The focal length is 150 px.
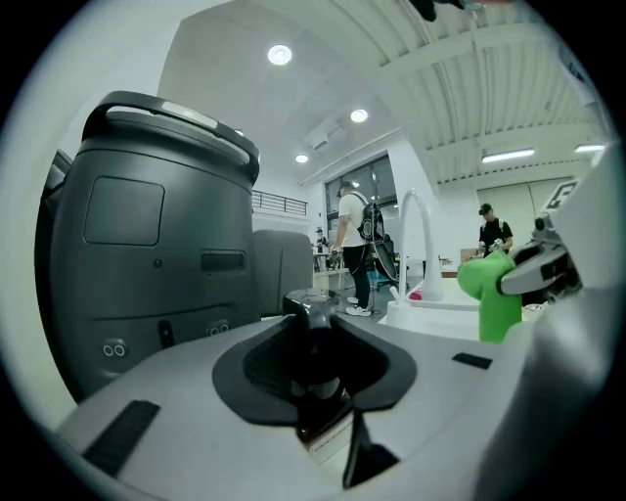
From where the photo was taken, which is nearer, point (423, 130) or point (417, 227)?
point (423, 130)

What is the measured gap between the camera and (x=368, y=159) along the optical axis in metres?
4.94

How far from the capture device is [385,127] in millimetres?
3760

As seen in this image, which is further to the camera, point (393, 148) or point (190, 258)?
point (393, 148)

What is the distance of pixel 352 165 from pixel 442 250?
4.35 m

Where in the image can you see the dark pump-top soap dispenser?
[314,323]

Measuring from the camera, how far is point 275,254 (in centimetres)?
63.3

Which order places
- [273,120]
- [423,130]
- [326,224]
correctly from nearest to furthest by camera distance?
[423,130]
[273,120]
[326,224]

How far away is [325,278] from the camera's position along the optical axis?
8.077 feet

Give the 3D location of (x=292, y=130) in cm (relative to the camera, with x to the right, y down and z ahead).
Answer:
(-57.9, -381.3, 412.7)

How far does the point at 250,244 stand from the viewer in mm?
418

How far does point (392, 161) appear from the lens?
14.035 feet

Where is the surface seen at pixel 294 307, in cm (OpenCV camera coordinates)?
(-1.1, 4.5, 10.0)

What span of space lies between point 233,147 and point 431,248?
0.45 meters

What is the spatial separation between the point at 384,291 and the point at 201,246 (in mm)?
2997

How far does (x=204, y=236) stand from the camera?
0.926ft

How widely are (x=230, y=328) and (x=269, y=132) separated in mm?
5614

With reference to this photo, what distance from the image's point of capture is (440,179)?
3010 mm
